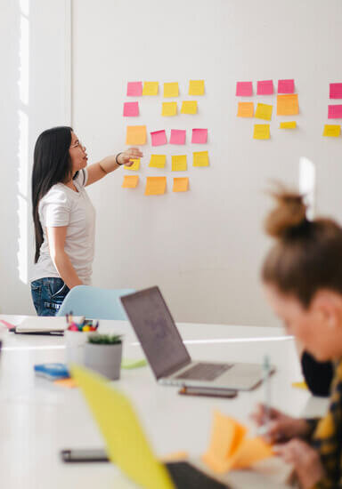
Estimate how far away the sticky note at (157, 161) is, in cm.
340.8
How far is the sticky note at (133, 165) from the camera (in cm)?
344.4
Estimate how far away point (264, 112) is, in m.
3.262
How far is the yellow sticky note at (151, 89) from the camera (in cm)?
340.4
